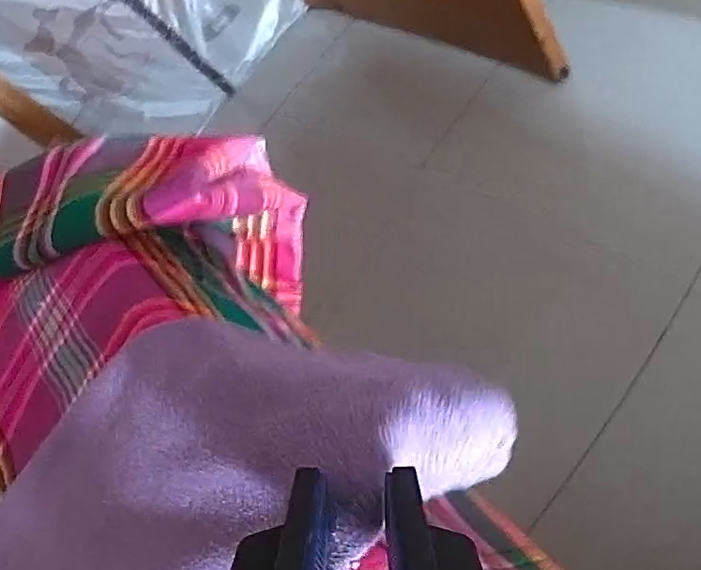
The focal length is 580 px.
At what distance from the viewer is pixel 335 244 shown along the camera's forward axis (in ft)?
3.938

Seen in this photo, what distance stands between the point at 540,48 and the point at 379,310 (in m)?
0.588

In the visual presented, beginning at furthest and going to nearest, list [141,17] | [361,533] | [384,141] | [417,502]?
[141,17], [384,141], [361,533], [417,502]

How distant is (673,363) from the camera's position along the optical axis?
0.727 meters

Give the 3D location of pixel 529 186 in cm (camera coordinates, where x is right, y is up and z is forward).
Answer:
(31.9, 18.0, 99.6)

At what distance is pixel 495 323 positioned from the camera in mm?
919

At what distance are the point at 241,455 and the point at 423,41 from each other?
1380 mm

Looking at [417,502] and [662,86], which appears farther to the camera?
[662,86]

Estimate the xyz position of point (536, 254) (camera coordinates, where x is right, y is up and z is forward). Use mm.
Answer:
(308, 53, 930)

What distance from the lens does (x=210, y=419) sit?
16.1 cm

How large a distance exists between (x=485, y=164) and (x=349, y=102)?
0.470 meters

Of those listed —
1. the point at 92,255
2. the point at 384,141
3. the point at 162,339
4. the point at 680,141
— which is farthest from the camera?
the point at 384,141

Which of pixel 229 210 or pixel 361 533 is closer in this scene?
pixel 361 533

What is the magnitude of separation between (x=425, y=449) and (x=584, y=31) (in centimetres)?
120.6

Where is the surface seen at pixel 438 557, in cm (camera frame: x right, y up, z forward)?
(1.4, -4.4, 8.6)

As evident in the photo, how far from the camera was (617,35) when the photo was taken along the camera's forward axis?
1.024 metres

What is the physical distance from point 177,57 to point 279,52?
0.318 metres

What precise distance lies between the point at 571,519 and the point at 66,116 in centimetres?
156.4

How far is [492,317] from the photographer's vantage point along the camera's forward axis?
0.927m

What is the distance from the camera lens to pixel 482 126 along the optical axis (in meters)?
1.117

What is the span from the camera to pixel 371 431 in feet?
0.431

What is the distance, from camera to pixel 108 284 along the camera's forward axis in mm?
235

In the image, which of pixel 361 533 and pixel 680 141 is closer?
pixel 361 533
